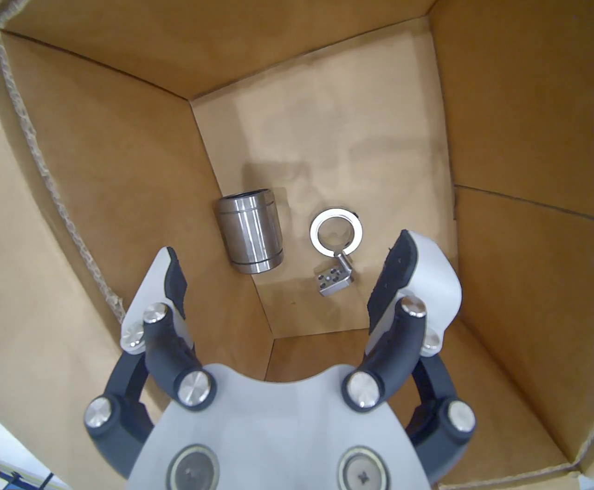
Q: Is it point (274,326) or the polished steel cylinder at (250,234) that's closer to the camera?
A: the polished steel cylinder at (250,234)
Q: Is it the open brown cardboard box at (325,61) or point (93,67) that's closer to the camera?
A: point (93,67)
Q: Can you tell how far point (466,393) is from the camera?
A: roughly 0.168 m
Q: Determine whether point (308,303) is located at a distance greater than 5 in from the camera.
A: yes
